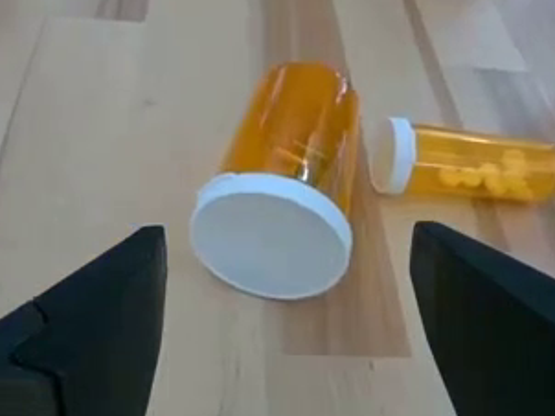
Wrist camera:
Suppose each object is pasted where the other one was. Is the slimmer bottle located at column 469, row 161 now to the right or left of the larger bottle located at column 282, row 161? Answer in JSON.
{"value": "left"}
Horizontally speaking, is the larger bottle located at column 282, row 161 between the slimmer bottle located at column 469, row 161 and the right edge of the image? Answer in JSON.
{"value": "no"}
